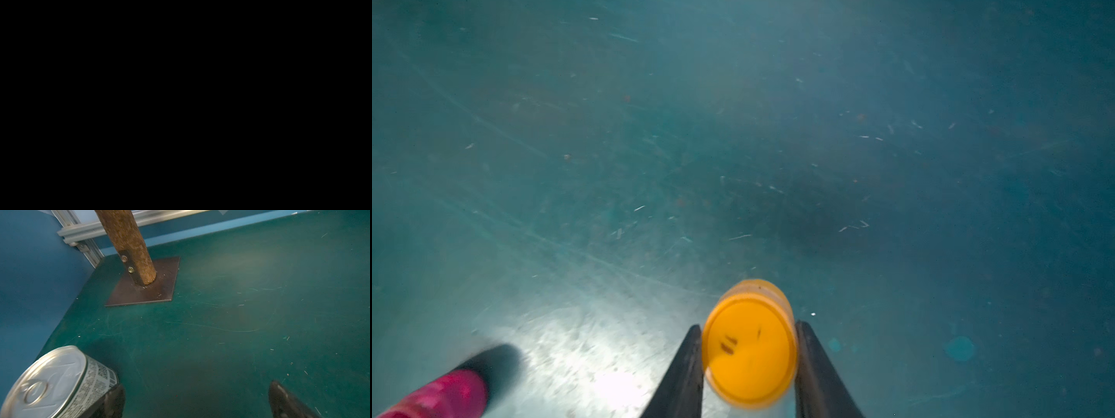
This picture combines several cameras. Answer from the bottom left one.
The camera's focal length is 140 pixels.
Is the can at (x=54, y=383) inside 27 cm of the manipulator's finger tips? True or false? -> True.
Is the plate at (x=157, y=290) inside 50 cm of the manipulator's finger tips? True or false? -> True.
